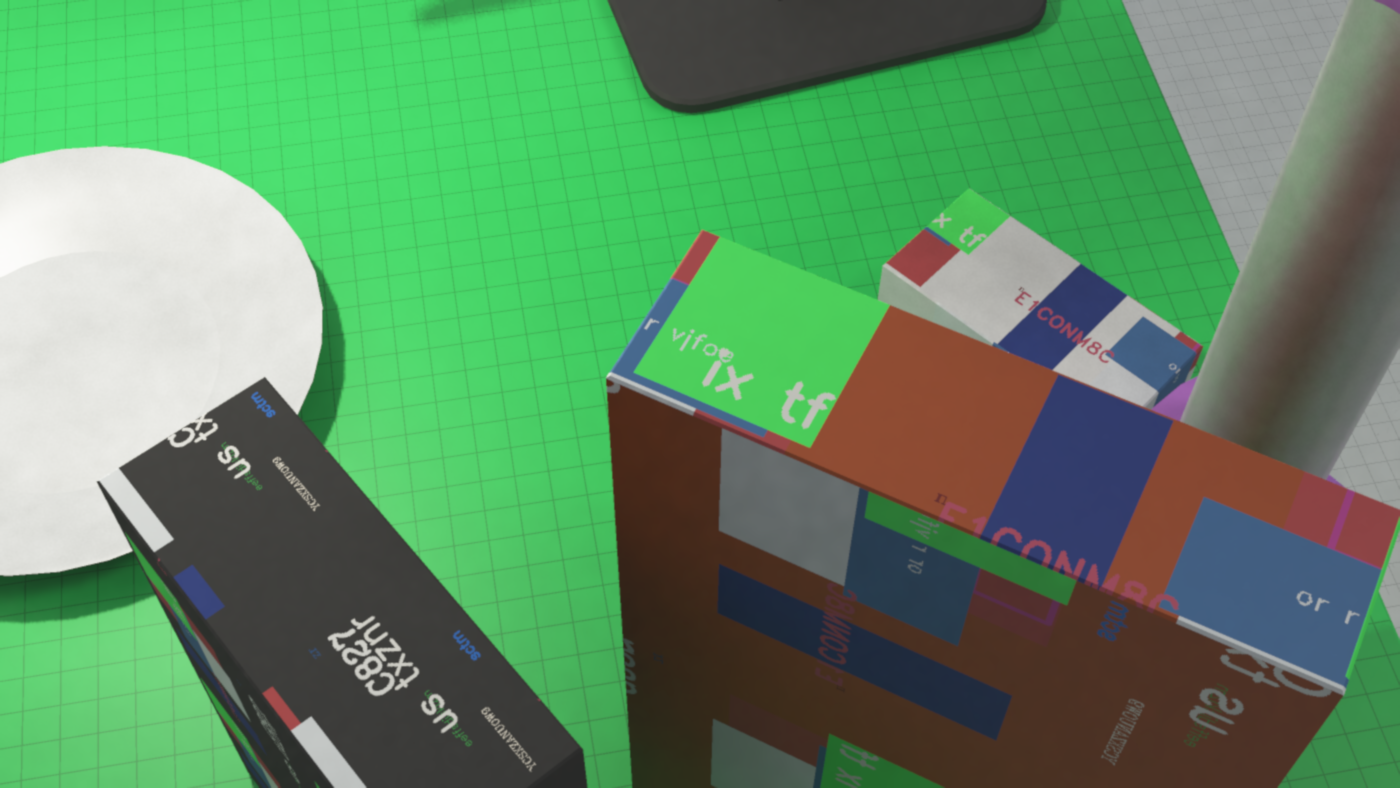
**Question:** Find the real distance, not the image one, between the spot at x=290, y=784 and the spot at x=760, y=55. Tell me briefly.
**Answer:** Close to 0.482 m.

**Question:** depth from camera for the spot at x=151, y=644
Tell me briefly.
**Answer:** Estimated at 0.760 m.

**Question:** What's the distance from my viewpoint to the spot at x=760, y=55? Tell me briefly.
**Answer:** The camera is 0.932 m from the spot at x=760, y=55.

